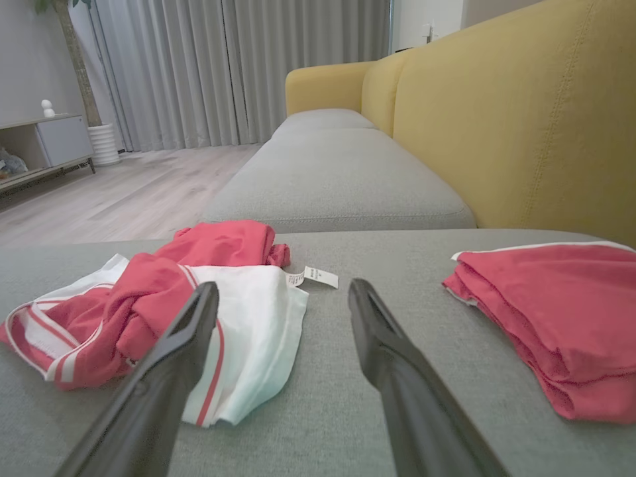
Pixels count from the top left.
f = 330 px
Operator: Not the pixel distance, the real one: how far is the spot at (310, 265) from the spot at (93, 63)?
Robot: Approximately 3.97 m
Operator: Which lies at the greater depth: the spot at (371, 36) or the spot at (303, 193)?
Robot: The spot at (371, 36)
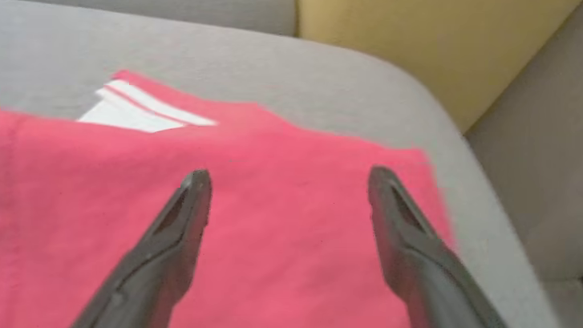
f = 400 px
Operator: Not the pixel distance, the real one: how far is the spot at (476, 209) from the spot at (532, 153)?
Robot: Approximately 0.30 m
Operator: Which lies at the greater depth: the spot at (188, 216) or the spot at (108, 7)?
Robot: The spot at (108, 7)
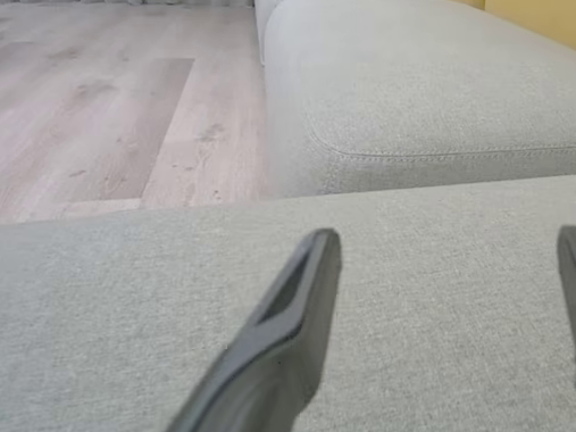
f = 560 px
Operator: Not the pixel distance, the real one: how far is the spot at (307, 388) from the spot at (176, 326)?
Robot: Approximately 0.18 m
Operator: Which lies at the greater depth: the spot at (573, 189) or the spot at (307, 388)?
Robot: The spot at (573, 189)
